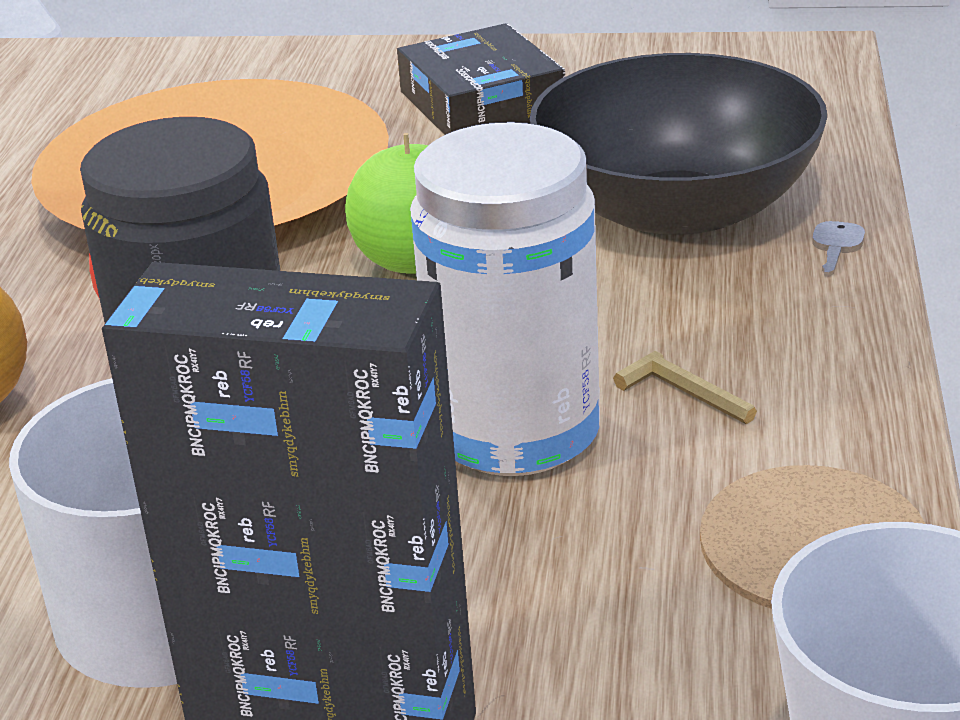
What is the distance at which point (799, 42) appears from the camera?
3.458 ft

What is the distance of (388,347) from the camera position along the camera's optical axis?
0.47 meters

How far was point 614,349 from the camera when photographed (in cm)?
77.8

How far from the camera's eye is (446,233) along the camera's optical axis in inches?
25.41

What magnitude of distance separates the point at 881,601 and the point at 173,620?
0.23 m

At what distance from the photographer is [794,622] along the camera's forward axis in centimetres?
53.1

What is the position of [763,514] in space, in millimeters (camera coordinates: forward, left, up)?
(667, -111, -60)

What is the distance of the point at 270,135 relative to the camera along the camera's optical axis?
0.98 meters

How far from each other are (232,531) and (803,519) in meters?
0.25

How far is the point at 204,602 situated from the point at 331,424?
89 millimetres

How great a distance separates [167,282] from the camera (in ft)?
1.65

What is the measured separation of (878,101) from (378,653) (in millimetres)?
568

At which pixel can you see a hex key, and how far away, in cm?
[685, 384], 74.2 cm

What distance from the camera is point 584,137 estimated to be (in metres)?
0.91

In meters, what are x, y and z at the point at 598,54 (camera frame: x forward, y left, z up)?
(1.057, -0.073, 0.189)

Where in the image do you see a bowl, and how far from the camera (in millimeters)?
[685, 137], 924 millimeters

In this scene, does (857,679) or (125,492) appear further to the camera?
(125,492)

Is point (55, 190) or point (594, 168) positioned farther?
point (55, 190)

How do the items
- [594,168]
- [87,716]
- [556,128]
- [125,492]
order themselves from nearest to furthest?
[87,716] < [125,492] < [594,168] < [556,128]
